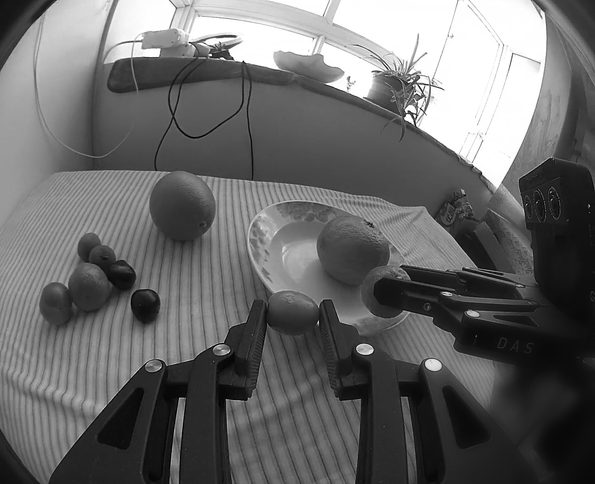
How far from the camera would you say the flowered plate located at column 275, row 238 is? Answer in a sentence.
It's about 22.6cm away.
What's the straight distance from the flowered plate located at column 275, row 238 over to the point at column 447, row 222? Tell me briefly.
Around 81.9cm.
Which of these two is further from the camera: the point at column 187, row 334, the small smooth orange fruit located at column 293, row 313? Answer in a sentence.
The point at column 187, row 334 sits farther back.
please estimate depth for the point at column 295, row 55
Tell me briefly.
Approximately 36.6cm.
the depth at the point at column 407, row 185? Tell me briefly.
Approximately 67.0cm.
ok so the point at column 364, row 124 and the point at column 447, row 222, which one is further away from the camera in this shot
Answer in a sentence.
It would be the point at column 447, row 222.
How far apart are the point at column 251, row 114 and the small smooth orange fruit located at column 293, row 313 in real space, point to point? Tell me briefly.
Around 46.4cm.
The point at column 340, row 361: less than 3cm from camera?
no
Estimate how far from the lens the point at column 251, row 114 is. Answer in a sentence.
The point at column 251, row 114 sits about 42.8cm away.
